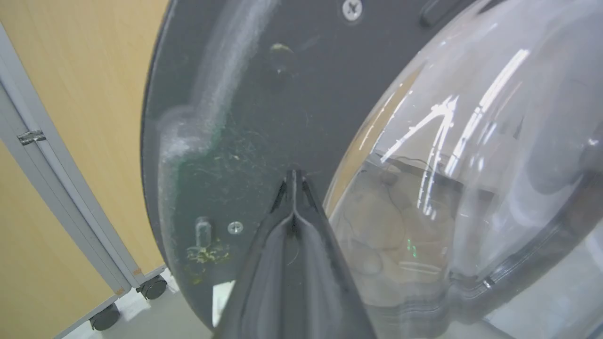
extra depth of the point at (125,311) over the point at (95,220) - 147 mm
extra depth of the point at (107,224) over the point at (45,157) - 87 mm
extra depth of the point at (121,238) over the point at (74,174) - 90 mm
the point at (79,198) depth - 330 mm
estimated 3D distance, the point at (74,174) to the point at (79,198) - 42 mm
